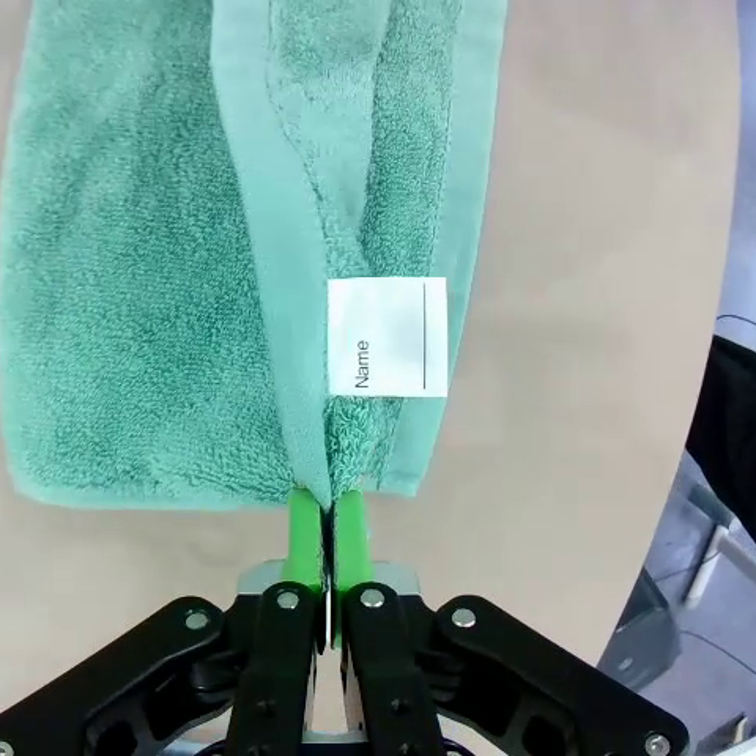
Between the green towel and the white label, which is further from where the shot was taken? the green towel
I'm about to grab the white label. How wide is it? about 3.0 cm
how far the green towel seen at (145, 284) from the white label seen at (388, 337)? about 8.4 cm
